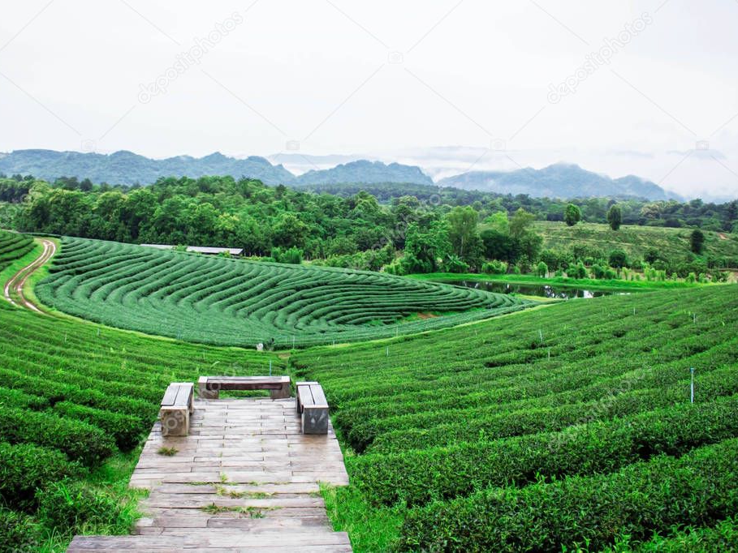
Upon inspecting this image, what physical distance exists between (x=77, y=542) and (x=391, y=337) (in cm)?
2193

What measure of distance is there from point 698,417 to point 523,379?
498 cm

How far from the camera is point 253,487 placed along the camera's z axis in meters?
7.36

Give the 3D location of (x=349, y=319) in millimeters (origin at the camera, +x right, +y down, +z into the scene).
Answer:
(-1505, 3334, 41941)

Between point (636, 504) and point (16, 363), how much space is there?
11577mm

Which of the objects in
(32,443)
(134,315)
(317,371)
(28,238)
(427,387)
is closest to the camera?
(32,443)

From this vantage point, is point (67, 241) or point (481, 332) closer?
point (481, 332)

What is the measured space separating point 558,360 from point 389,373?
461 centimetres

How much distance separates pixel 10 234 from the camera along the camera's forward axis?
50.1m

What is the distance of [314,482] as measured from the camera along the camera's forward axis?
7694 mm

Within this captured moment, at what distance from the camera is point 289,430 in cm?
962

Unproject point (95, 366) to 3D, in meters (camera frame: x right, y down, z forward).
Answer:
(-6.44, 2.13, 12.72)

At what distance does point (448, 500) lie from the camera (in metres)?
6.85

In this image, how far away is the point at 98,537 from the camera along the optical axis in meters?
5.54

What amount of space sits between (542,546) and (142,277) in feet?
144

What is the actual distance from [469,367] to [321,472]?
26.6 feet

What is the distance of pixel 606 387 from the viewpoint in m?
11.1

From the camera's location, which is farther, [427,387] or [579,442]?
[427,387]

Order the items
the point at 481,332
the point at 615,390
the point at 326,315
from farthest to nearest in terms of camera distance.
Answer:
the point at 326,315 → the point at 481,332 → the point at 615,390

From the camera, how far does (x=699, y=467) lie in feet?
22.0

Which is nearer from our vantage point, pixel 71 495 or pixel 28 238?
pixel 71 495

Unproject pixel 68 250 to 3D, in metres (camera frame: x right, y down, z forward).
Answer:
(-27.29, -2.31, 49.04)

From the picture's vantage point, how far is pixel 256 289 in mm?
44762
